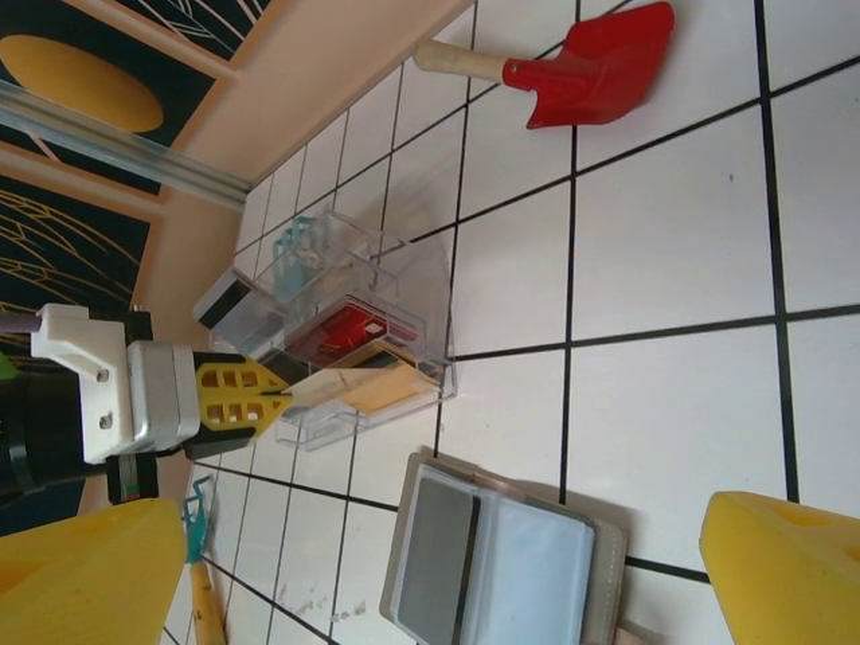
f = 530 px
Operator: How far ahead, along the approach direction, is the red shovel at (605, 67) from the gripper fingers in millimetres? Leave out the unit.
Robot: 259
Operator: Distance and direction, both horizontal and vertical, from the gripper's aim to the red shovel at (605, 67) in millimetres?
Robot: right by 95, up by 71
